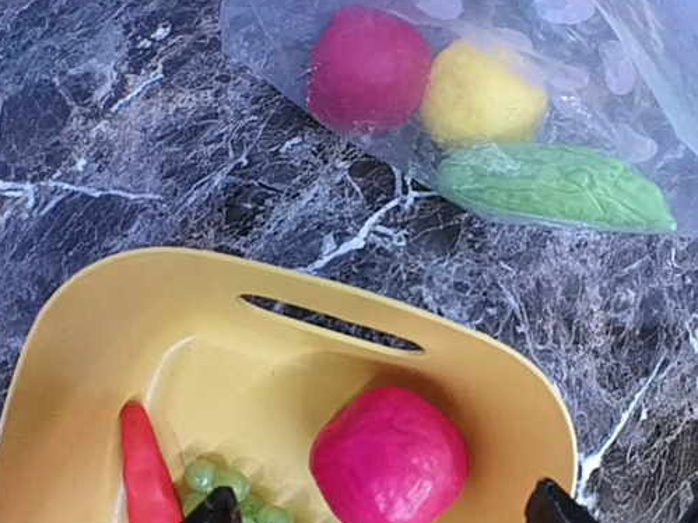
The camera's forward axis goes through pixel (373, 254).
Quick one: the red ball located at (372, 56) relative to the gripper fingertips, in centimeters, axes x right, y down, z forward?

(-0.3, -15.7, 14.2)

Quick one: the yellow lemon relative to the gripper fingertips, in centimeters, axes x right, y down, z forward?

(5.0, -13.2, 14.1)

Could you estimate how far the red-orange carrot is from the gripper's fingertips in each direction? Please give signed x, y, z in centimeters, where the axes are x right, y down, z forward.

(-11.4, 7.4, 11.0)

